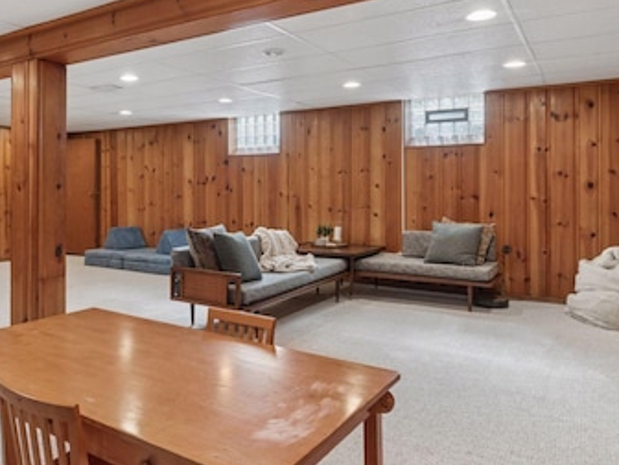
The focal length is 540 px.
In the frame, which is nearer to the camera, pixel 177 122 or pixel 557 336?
pixel 557 336

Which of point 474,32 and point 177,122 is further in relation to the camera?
point 177,122

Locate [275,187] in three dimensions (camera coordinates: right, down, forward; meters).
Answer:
(-0.53, -0.67, 7.83)

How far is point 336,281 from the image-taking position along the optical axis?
6.29 meters

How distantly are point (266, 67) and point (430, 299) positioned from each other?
3267 millimetres

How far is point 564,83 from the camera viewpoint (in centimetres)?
603

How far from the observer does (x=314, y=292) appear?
6607 millimetres

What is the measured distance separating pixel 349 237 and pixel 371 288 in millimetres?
797

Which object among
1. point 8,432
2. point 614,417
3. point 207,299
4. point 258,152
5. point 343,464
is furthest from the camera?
point 258,152

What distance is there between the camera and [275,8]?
240 cm

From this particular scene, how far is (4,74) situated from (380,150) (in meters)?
4.72

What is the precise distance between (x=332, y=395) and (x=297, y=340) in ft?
9.54

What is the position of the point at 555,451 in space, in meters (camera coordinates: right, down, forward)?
(1.15, 1.04, 2.94)

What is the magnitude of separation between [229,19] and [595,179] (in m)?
4.88

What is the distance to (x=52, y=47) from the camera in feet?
9.87

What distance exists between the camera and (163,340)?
7.16 feet

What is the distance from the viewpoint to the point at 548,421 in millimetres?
3285

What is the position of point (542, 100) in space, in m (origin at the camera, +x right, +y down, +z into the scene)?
(2.44, -1.44, 6.22)

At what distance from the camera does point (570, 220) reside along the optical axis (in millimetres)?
6255

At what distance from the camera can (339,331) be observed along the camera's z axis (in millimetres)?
4943

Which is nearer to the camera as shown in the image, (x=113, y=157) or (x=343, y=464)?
(x=343, y=464)

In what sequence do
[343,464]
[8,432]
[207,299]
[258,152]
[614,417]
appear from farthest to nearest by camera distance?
1. [258,152]
2. [207,299]
3. [614,417]
4. [343,464]
5. [8,432]

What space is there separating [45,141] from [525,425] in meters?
3.23
